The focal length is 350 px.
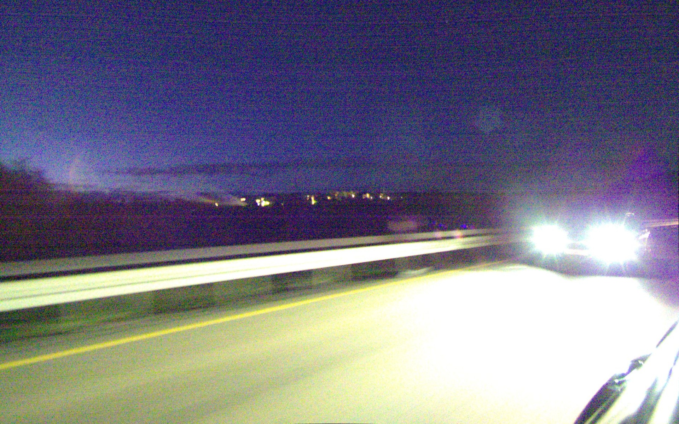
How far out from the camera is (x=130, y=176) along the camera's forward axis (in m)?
34.5

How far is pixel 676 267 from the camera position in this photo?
8947mm

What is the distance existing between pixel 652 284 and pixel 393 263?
551 centimetres

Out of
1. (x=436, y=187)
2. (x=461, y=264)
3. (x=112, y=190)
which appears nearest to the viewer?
(x=461, y=264)

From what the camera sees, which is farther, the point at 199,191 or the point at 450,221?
the point at 199,191

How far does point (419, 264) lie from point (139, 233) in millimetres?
8777

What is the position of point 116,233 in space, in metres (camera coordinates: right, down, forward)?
(-6.70, 0.76, 10.80)

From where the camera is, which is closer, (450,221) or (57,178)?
(57,178)

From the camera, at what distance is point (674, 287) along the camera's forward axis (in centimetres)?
671

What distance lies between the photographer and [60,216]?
10.5m

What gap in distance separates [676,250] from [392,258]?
1164cm

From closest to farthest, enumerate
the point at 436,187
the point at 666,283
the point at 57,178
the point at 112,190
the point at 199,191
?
the point at 666,283, the point at 57,178, the point at 112,190, the point at 436,187, the point at 199,191

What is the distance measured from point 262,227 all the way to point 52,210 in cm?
6109

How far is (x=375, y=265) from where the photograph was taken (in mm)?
9741

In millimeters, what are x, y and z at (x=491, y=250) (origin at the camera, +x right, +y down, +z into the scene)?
(5979, 1575, 13446)

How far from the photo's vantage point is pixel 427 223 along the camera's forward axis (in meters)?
45.4

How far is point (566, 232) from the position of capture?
9.56 meters

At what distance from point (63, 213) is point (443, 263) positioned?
11.5 meters

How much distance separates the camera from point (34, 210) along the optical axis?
33.7ft

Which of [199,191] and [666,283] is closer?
[666,283]

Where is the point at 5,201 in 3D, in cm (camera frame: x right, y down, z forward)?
(-956, -17, 1018)

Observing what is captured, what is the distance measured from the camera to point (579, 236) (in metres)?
9.03

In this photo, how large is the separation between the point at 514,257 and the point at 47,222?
1402 cm
